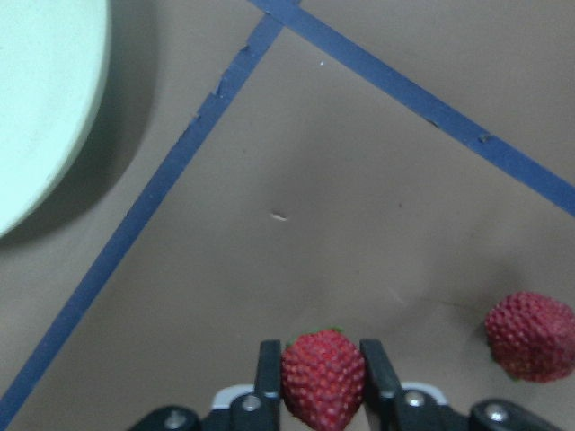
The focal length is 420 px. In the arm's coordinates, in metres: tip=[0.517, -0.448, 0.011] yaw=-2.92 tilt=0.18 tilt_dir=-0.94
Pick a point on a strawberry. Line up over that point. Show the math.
Strawberry: pixel (530, 328)
Spot straight below the gripper: (320, 367)
Error right in the image ≈ 0.074 m
Error up in the image ≈ 0.017 m
Image right, in the arm's axes = (cos(yaw), sin(yaw)) = (cos(-2.92), sin(-2.92)) = (-0.976, -0.220)
Image up, in the arm's axes = (-sin(yaw), cos(yaw)) = (0.220, -0.976)
Move = error right · image right + error up · image up = 0.074 · (-0.976, -0.220) + 0.017 · (0.220, -0.976) = (-0.068, -0.033) m
Goal = tip + move = (0.517, -0.448) + (-0.068, -0.033) = (0.449, -0.481) m
Length of the move = √((-0.068)² + (-0.033)²) = 0.076 m
Lined up already (within 0.02 m)? 0.076 ≥ 0.02, so no
